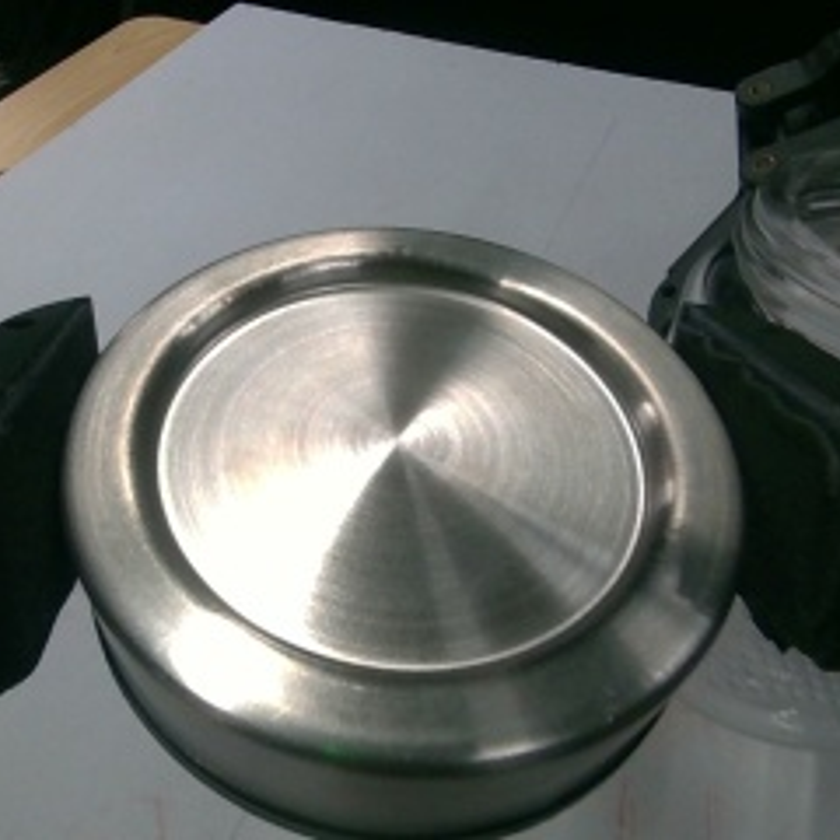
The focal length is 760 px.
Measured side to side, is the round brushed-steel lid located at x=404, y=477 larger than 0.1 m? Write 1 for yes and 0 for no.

0

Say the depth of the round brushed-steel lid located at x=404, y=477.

about 85 mm

